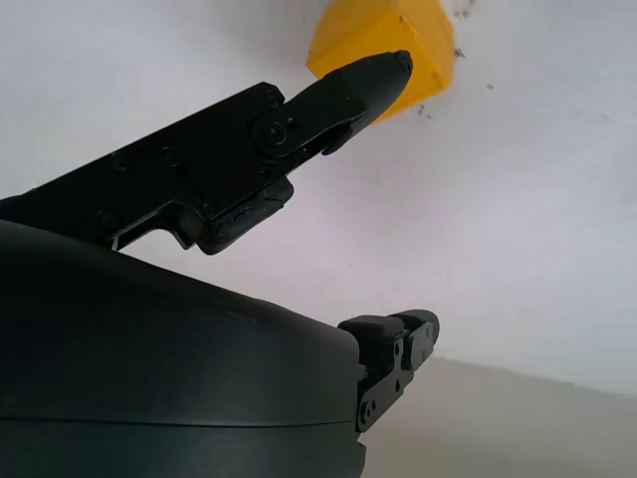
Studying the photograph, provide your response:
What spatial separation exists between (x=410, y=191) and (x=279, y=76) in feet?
0.45

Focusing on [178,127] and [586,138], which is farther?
[586,138]

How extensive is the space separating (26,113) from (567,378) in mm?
773

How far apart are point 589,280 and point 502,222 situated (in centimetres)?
12.8

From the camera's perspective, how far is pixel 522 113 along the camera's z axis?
0.771ft

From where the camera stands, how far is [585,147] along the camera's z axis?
246mm

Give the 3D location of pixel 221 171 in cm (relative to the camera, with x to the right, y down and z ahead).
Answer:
(-2.2, -1.4, 8.3)

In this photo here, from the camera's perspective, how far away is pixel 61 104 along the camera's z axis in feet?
1.00

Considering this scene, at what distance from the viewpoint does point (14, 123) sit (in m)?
0.34

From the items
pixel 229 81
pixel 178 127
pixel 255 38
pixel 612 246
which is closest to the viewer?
pixel 178 127

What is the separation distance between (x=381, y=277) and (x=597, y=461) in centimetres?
56.0

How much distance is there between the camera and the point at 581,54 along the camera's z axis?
0.20 m

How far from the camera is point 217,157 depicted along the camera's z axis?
0.271ft

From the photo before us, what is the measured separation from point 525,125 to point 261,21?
17.0 centimetres

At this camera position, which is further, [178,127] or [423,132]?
[423,132]

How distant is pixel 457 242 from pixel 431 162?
0.11 m

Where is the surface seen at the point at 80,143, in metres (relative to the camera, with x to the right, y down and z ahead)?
(-0.217, -0.085, 0.341)

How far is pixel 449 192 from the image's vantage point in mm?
307

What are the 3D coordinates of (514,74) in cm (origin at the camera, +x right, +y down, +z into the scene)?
(10.3, -9.2, 21.5)

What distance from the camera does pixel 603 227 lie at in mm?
307

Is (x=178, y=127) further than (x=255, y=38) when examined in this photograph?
No

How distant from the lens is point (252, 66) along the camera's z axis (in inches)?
9.52

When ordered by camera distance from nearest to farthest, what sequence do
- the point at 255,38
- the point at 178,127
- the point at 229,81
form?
the point at 178,127 → the point at 255,38 → the point at 229,81
